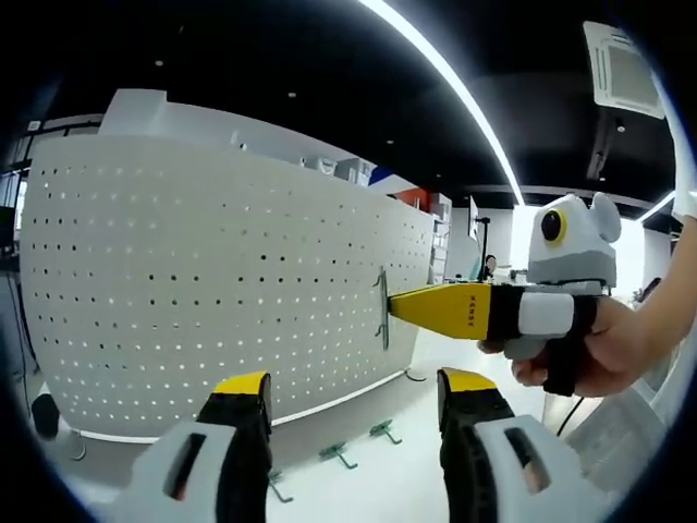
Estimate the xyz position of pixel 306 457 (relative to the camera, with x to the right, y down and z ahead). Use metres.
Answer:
(-0.060, 0.255, 0.225)

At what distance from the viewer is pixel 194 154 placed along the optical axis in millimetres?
173

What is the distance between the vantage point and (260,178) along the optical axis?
0.23 meters

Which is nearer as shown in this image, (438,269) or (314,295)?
(314,295)

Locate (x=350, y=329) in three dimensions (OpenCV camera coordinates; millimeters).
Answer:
(-3, 101, 359)

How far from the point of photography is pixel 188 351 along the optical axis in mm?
196

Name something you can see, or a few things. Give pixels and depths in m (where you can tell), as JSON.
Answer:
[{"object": "hook assembly", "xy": [386, 313]}, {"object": "white table", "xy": [414, 479]}, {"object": "white perforated mounting plate", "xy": [218, 283], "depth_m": 0.216}]

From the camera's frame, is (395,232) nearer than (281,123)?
Yes

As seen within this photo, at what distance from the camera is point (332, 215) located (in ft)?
1.00

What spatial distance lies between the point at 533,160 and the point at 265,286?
14.490 feet

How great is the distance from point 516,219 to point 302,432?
19.393ft

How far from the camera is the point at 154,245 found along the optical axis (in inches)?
6.40

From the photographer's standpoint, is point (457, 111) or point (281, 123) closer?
point (457, 111)

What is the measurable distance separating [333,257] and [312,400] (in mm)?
234

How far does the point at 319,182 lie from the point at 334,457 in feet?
1.22

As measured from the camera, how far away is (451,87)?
1.46m

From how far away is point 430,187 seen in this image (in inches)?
182.64

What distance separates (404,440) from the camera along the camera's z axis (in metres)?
0.27
